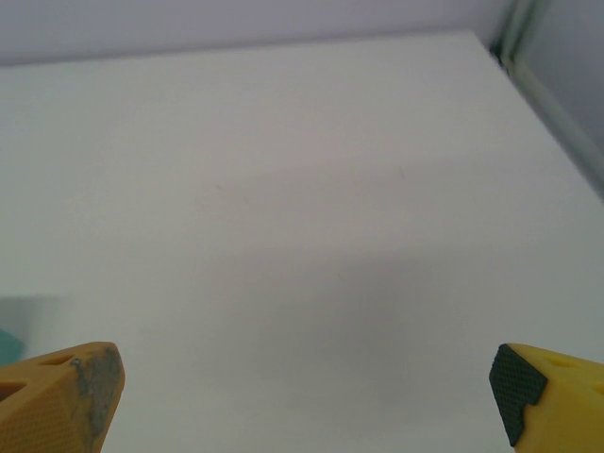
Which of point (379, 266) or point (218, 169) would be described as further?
point (218, 169)

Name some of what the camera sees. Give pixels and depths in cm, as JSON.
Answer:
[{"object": "paper box", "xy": [6, 343], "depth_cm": 23.5}]

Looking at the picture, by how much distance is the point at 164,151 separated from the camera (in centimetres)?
34.2

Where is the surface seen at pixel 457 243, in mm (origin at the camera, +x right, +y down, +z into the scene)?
(114, 13, 274)

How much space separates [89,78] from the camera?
41.8cm

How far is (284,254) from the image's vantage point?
0.27 meters

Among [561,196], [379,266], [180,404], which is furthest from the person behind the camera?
[561,196]

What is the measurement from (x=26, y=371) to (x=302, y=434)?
162 millimetres

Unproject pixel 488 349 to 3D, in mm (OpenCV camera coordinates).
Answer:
(114, 77, 227)

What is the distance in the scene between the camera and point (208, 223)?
0.953 feet

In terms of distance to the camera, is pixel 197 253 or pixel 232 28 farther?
pixel 232 28

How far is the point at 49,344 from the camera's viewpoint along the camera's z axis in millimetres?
235

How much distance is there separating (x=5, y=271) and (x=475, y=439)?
1.087 feet

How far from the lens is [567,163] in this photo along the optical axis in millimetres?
322

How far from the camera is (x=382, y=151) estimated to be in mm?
335

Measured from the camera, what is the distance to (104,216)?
29.7 cm

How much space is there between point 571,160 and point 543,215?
0.258 feet

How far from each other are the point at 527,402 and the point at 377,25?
50.1 cm
